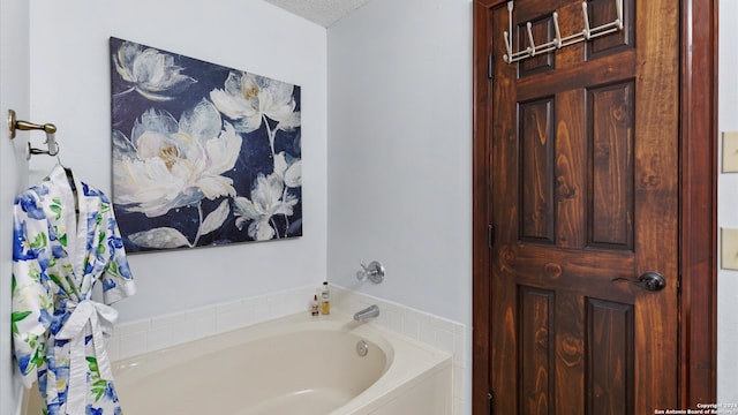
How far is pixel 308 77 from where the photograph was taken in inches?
87.0

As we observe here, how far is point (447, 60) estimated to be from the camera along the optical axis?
1.65 metres

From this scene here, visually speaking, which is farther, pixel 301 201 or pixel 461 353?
pixel 301 201

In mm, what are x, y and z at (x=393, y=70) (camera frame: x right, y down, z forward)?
(130, -718, 1890)

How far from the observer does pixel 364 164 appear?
2049 mm

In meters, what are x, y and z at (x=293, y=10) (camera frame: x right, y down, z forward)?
(-0.44, -1.14, 2.09)

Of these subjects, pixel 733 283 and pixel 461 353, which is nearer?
pixel 733 283

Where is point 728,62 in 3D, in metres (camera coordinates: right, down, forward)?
(1.01, -0.41, 1.01)

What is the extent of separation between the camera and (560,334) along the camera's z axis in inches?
52.9

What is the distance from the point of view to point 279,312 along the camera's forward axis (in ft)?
6.88

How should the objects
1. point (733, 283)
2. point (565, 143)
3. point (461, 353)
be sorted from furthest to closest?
point (461, 353), point (565, 143), point (733, 283)

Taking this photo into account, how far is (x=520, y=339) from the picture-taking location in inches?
57.3

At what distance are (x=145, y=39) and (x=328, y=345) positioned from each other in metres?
1.75

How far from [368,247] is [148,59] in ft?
4.55

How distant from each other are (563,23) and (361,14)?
1144 mm

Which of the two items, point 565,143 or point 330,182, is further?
point 330,182

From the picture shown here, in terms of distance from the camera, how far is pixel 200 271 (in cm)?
179

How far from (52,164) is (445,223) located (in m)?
1.62

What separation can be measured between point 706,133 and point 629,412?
2.99ft

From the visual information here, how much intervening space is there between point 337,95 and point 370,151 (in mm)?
487

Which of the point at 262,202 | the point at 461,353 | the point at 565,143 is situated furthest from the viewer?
the point at 262,202

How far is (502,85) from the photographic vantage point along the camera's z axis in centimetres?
149

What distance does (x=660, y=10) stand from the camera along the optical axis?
3.66 ft
